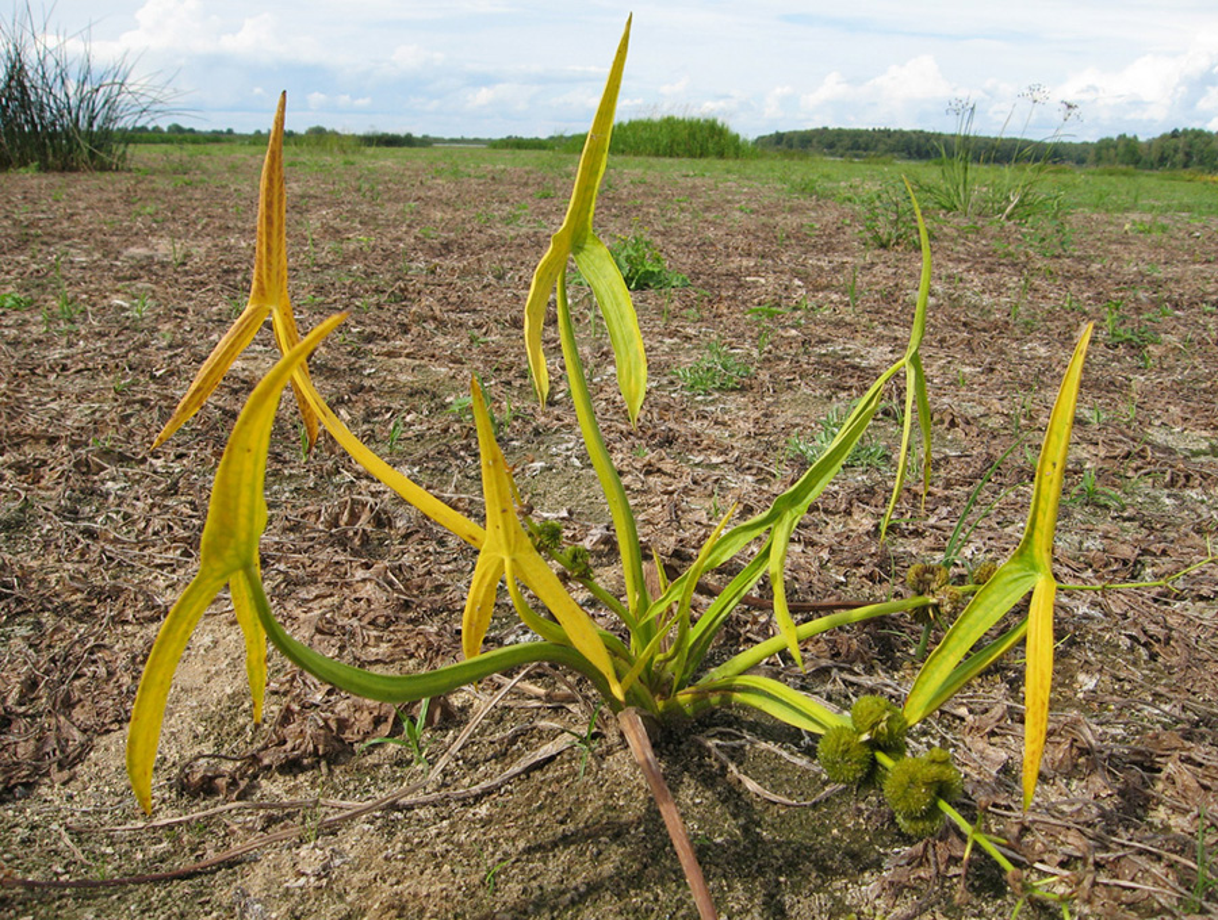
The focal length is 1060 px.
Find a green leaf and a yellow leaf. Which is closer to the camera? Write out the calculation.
Green leaf: at (1011, 591), depth ≈ 27.0 cm
Yellow leaf: at (217, 562), depth ≈ 23.7 cm
Depths: 23.7 < 27.0
Closer: yellow leaf
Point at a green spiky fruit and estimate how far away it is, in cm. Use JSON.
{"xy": [922, 790], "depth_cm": 25.0}
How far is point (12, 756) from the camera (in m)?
0.36
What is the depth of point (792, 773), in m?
0.36
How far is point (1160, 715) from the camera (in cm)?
38.4
